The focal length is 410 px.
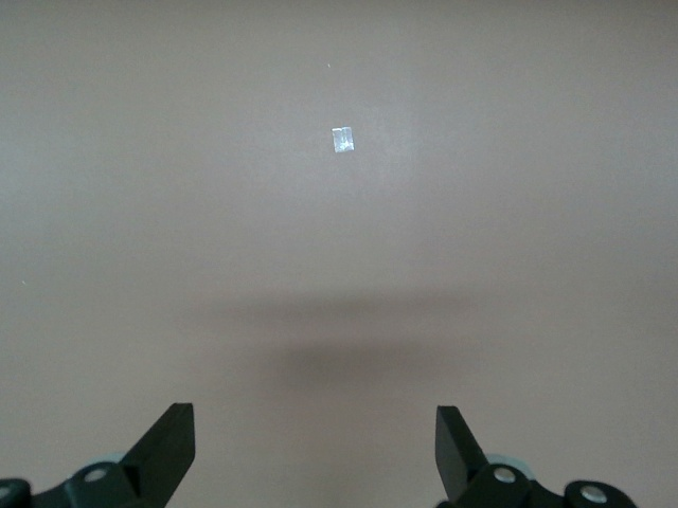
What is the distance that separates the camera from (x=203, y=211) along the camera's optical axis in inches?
21.45

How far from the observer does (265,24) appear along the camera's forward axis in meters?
0.514

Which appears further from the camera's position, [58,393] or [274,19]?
[58,393]

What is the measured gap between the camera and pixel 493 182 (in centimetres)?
52.9

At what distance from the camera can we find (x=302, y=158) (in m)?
0.532

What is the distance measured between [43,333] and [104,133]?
293mm

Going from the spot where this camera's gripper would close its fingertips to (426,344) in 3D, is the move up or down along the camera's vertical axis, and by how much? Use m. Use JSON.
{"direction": "down", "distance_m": 0.054}

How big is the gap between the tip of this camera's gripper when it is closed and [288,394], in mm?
432

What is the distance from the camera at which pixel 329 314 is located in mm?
556

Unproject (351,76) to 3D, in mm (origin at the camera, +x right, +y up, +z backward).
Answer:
(11, 231, -518)

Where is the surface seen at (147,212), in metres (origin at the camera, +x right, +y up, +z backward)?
(-0.260, 0.062, -0.547)

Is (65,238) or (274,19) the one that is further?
(65,238)

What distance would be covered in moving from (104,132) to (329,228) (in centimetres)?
32.2

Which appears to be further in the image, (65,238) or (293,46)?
(65,238)

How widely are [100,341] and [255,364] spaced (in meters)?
0.222

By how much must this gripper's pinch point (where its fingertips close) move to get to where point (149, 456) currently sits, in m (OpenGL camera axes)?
(-0.044, 0.006, 0.049)

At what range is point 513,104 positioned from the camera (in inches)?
20.32

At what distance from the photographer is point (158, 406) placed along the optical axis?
58.0cm

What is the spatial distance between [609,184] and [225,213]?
50.2 cm

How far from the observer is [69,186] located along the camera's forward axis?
21.50 inches

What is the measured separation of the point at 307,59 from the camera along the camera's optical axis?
51.7 cm

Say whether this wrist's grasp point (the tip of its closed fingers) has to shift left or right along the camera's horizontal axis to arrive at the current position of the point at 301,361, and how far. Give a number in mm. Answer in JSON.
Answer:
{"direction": "left", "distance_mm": 46}

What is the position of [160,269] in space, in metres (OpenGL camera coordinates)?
(-0.247, -0.015, -0.556)

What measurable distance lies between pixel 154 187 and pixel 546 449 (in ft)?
2.120

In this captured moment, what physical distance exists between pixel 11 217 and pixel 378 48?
0.540m
